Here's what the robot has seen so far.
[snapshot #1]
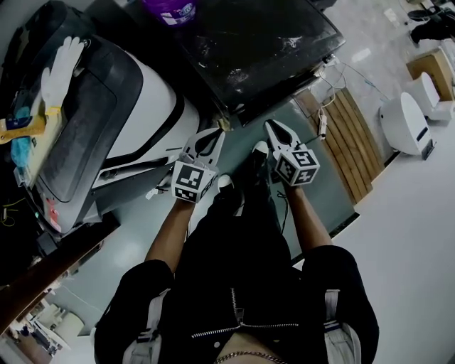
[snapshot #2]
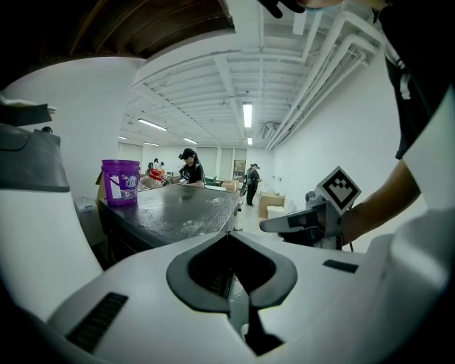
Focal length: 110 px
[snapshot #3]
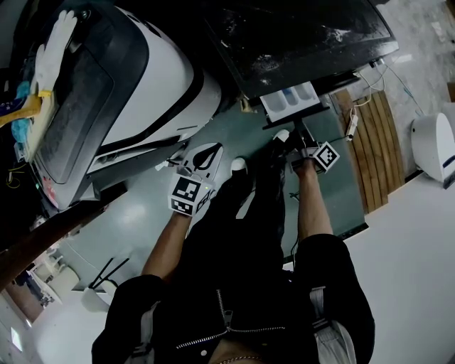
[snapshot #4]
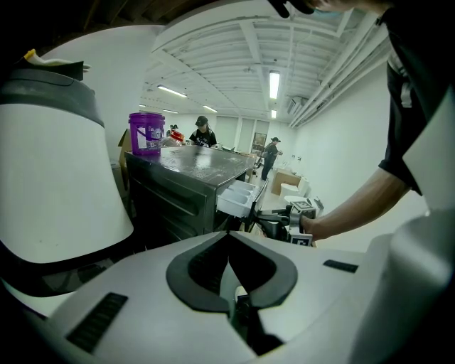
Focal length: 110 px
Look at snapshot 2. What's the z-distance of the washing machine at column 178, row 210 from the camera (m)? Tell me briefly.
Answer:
0.37 meters or so.
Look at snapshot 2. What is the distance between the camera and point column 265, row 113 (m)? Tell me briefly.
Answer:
Looks like 2.59 meters.
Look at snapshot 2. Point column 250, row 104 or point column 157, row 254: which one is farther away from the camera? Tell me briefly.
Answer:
Point column 250, row 104, by depth.
